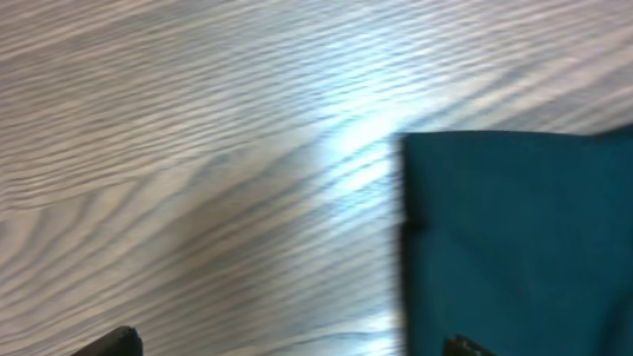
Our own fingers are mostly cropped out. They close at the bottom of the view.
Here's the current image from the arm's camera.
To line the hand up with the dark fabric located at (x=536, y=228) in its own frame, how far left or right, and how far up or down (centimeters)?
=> right by 14.5 and down by 3.5
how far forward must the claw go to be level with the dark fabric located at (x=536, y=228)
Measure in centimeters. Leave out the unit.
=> 12.9
